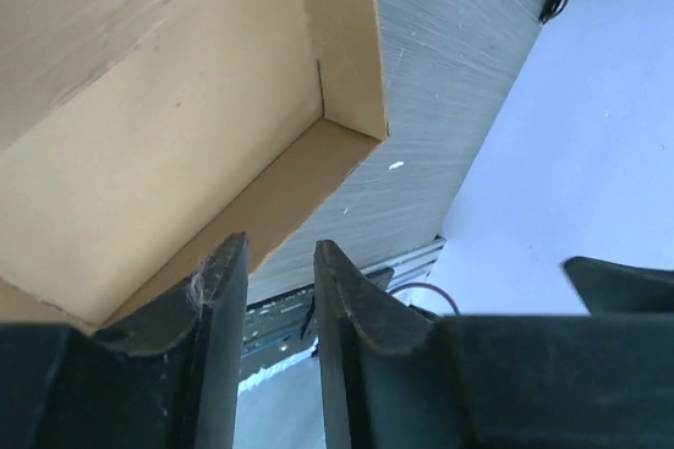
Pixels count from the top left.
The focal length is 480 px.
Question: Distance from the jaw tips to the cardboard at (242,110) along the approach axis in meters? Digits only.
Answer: 0.166

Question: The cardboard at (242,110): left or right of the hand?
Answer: left

